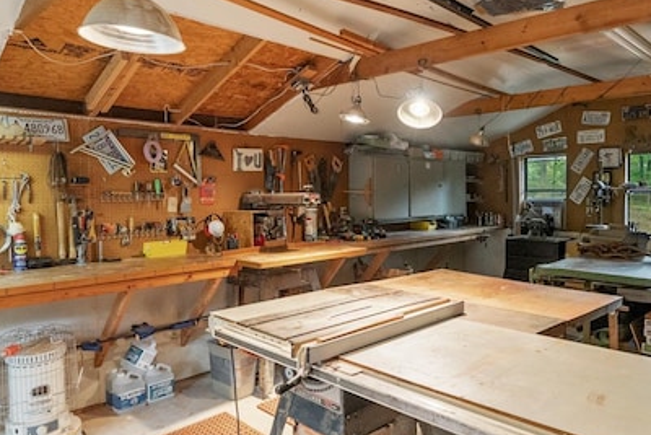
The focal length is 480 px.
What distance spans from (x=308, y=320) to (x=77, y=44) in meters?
2.37

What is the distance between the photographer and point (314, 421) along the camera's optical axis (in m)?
2.05

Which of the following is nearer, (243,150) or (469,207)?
(243,150)

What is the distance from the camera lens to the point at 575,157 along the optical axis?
6.05 meters

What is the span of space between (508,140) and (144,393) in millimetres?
5455

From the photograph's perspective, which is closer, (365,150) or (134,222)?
(134,222)

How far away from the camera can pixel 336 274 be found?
5017mm

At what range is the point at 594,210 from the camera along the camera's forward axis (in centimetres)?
587

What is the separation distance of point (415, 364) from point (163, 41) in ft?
5.04

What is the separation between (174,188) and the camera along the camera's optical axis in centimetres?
413

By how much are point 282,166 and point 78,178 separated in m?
1.81

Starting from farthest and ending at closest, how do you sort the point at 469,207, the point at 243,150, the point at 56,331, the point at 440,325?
the point at 469,207 → the point at 243,150 → the point at 56,331 → the point at 440,325

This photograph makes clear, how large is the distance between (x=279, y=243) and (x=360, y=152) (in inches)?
61.7

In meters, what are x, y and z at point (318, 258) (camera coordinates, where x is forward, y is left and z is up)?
(4.05, 0.05, -0.33)

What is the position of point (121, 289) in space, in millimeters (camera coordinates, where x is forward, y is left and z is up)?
(3221, 1288, -450)

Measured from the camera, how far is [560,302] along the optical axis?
2656 millimetres

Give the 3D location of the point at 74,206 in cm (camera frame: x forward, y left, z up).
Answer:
(360, 177, 9)

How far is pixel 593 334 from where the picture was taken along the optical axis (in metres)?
3.97

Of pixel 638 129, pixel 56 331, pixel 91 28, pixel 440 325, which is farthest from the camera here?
pixel 638 129

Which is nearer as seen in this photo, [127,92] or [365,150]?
[127,92]

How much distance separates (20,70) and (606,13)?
11.6ft

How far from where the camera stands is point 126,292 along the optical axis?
339 cm

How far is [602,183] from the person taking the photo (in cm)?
569
